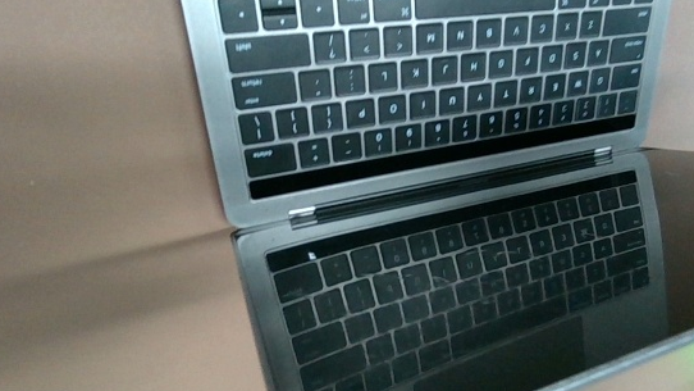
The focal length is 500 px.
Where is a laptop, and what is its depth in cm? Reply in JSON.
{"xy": [427, 66], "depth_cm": 28.2}
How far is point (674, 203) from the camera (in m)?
0.242
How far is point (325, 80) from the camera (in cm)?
26.2
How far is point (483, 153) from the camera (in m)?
0.322
